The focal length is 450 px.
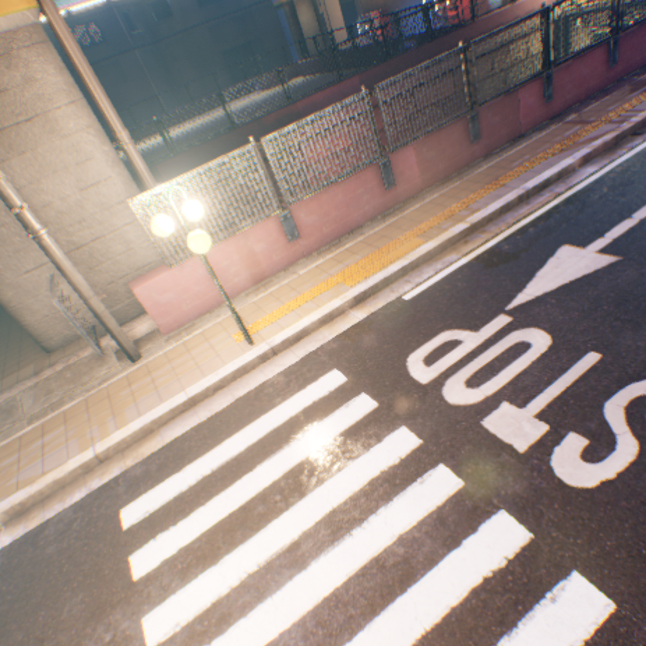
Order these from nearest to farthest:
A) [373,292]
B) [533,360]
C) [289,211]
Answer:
[533,360] → [373,292] → [289,211]

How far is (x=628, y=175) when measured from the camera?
25.7ft

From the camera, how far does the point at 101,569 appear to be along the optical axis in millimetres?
4743

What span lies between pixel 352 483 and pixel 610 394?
2.80 metres

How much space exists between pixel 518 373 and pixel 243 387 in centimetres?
377

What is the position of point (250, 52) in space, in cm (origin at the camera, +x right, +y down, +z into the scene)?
(-740, -2834, 5086)

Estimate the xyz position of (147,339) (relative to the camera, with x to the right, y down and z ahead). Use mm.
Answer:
(-3134, 342, 8325)

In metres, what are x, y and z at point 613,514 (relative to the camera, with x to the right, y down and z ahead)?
(2.38, 1.57, 3.35)

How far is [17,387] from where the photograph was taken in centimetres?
806

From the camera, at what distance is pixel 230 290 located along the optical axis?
8480mm

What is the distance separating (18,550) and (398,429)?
4770mm

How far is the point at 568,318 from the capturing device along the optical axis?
5.39 meters

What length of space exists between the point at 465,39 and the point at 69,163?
1985 centimetres

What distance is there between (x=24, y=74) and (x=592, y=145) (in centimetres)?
993

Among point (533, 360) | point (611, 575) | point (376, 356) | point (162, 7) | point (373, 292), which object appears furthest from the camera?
point (162, 7)

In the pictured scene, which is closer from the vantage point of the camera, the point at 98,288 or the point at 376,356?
the point at 376,356

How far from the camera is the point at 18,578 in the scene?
5056 mm

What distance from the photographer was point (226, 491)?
16.5ft

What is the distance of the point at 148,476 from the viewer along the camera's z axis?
18.7 ft

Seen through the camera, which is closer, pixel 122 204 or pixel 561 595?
pixel 561 595

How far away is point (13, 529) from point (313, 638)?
176 inches

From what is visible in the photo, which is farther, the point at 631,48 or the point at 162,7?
the point at 162,7

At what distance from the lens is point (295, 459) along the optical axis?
506 centimetres
